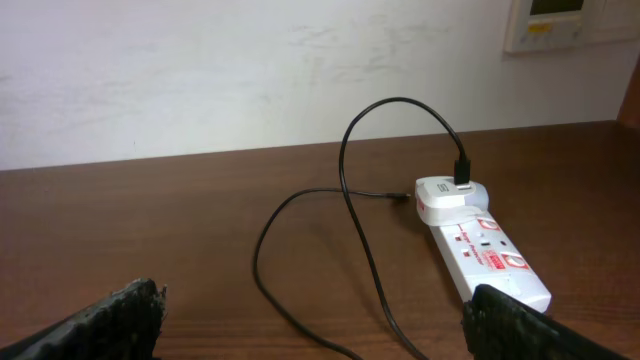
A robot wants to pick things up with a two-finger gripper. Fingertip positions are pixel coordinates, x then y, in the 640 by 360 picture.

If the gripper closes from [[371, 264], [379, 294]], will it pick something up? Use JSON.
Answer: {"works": false, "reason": "too_narrow"}

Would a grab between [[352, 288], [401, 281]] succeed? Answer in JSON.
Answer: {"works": true}

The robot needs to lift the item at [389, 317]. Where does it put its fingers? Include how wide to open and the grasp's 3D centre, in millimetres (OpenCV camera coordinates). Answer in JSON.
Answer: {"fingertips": [[362, 283], [388, 277]], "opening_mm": 26, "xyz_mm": [58, 99, 318]}

